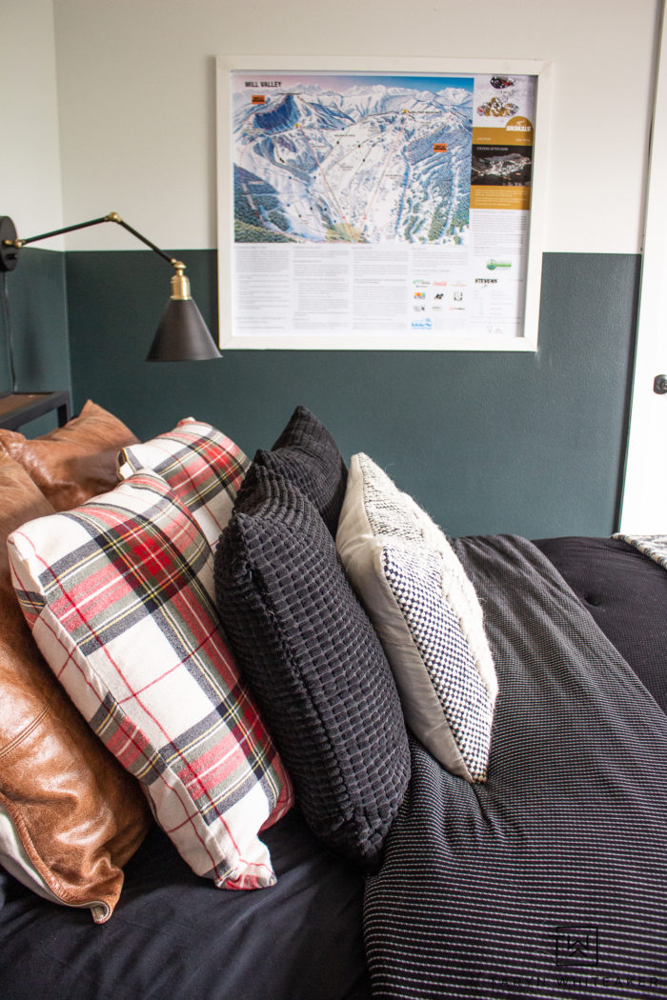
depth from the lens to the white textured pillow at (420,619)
4 feet
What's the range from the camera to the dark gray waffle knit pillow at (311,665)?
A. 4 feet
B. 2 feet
A. 4 feet
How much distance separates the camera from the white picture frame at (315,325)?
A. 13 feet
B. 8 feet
B. 8 feet
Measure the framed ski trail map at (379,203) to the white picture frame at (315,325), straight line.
1 foot
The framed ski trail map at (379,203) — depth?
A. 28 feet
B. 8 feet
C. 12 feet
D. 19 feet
B. 8 feet
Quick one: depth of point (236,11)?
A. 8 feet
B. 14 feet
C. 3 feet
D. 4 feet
A. 8 feet
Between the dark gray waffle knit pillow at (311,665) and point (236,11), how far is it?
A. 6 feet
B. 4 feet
A. 6 feet
